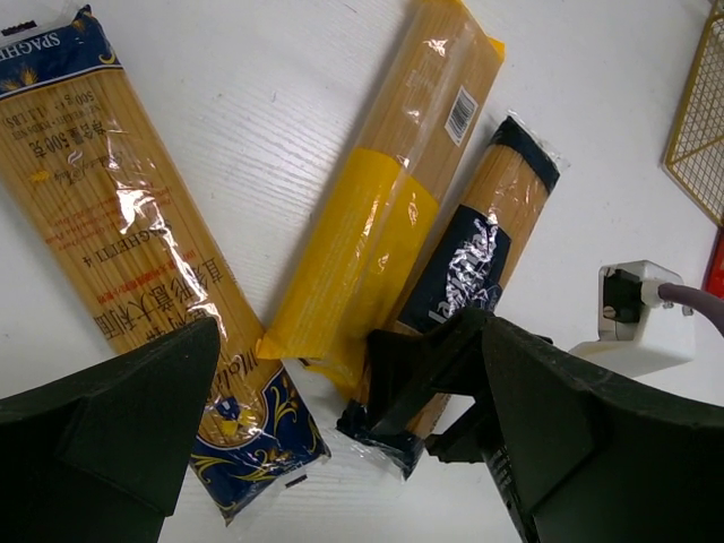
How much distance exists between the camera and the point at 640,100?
46.4cm

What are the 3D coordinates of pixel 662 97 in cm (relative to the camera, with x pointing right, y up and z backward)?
(32.8, 19.9, -48.3)

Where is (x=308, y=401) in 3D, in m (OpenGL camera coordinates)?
(-0.040, -0.086, -0.309)

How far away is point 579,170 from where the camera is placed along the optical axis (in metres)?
0.426

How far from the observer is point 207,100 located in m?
0.265

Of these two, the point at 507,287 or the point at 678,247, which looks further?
the point at 678,247

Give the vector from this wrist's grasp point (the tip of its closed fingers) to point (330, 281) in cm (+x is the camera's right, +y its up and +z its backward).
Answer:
(-1.6, 1.4, -13.1)

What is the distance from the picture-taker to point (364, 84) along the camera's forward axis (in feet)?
1.027

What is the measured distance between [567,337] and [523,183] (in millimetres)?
173

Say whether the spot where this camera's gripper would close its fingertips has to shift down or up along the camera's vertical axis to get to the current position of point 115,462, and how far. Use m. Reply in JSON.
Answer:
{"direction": "down", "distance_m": 0.022}

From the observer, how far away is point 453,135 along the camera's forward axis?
0.324 m

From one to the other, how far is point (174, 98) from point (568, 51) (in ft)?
1.156

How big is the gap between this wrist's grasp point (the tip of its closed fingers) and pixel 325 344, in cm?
13.1

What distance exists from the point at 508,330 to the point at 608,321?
109 millimetres

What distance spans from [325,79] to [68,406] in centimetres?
27.3

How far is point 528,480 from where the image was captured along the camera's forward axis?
0.110 m

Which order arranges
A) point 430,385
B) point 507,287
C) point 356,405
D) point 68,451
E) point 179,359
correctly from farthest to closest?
point 507,287 → point 356,405 → point 430,385 → point 179,359 → point 68,451

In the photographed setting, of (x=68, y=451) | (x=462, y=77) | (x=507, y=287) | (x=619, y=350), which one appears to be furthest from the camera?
(x=507, y=287)

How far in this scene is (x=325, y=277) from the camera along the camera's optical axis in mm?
281

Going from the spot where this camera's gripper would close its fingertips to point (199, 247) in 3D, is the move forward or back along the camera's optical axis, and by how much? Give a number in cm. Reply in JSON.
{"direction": "forward", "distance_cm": 9.9}

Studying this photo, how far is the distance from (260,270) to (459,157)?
6.82 inches

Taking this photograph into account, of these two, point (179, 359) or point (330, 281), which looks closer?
point (179, 359)

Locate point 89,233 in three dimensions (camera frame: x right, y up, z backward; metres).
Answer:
(-0.138, 0.022, -0.219)

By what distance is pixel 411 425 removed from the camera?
0.304 metres

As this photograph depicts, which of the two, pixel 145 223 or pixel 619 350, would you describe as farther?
pixel 145 223

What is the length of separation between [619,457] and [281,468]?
0.238 metres

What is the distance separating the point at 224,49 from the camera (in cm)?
26.8
